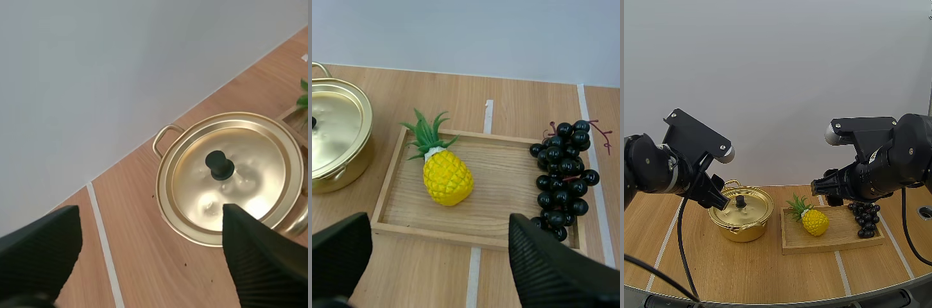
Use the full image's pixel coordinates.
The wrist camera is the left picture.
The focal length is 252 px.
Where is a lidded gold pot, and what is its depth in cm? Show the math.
Pixel: (163, 192)
Opposite edges: (157, 202), (300, 151)
Size in the image = √((300 - 157)² + (202 - 151)²) = 152 px
Physical size ≈ 16.8 cm
Depth = focal length · physical size / size in the image = 252 · 16.8 / 152 = 27.9 cm
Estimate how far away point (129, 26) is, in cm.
33.6
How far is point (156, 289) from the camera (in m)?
0.321
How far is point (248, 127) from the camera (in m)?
0.310
